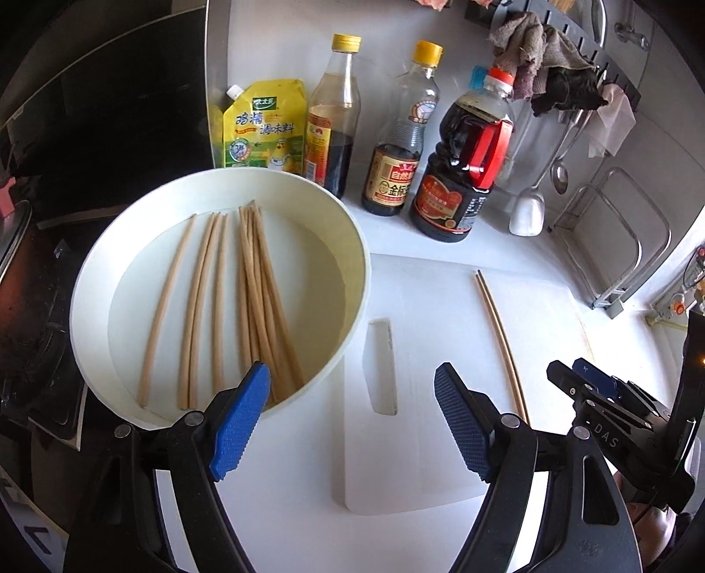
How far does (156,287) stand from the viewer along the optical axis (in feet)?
0.76

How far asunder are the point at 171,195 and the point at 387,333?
0.30m

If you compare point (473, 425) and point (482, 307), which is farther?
point (482, 307)

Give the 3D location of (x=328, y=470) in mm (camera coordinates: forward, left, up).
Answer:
(186, 20, -142)

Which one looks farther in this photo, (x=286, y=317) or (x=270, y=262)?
(x=270, y=262)

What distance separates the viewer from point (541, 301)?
1.074ft

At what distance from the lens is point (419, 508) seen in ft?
0.55

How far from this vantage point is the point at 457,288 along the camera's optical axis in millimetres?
309

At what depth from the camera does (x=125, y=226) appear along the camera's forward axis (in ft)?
0.71

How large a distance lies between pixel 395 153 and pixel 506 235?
0.27 metres

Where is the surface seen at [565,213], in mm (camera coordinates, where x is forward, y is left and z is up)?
(445, -475, 181)

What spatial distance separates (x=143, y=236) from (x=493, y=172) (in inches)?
17.02

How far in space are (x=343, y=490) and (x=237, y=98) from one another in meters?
0.48

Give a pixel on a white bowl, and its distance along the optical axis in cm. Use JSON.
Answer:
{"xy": [357, 247], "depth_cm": 23.8}

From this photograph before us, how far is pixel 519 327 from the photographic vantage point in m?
0.29

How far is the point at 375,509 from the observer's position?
0.544 feet

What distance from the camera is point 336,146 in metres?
0.30

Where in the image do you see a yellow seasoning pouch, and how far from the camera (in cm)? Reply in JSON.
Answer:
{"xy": [265, 128], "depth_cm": 32.6}

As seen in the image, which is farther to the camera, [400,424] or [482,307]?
[482,307]
